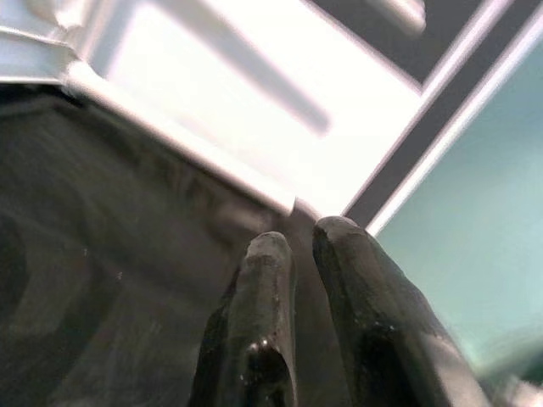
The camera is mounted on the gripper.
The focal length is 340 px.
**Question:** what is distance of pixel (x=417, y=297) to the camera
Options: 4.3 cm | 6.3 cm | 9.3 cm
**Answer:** 6.3 cm

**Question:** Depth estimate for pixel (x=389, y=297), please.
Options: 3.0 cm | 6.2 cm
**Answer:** 6.2 cm

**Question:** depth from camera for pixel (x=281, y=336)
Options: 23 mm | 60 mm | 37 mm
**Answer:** 60 mm

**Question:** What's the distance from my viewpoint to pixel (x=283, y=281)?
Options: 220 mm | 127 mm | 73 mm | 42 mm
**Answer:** 73 mm

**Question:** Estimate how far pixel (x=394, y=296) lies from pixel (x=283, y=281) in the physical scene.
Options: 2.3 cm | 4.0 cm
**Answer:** 2.3 cm

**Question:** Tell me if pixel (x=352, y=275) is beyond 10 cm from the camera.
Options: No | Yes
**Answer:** No

